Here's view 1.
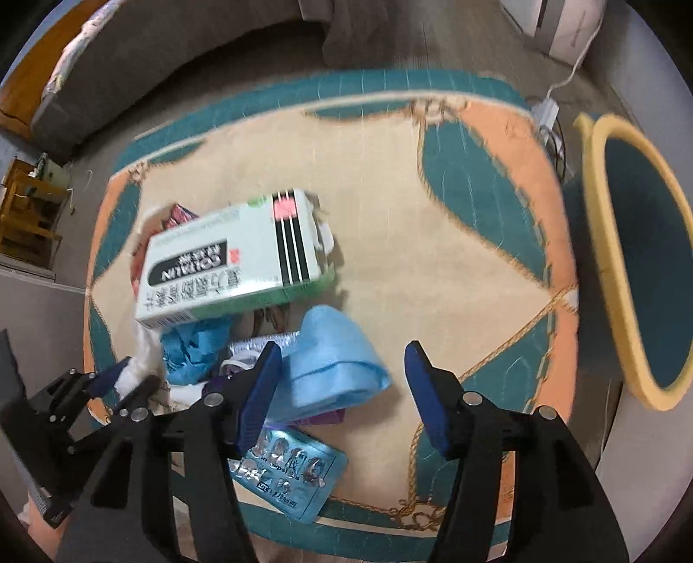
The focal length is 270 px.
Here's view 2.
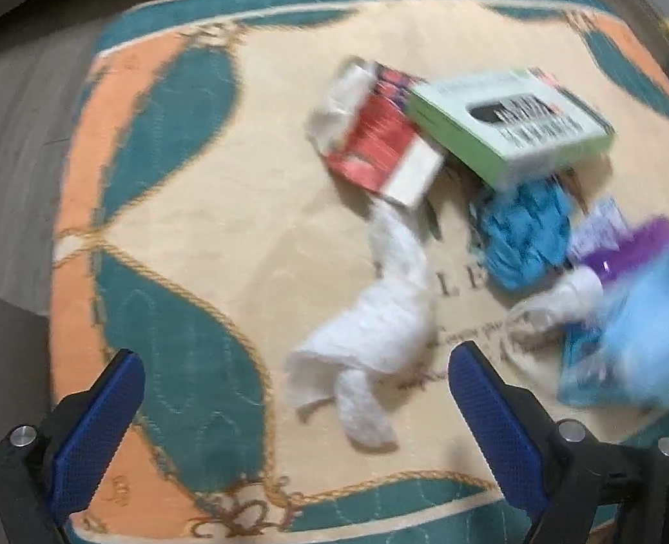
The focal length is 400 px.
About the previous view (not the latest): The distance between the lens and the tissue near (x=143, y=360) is 16.8 cm.
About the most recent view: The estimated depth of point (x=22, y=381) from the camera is 25.5 cm.
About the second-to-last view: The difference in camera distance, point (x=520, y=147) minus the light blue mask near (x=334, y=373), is 3.9 cm.
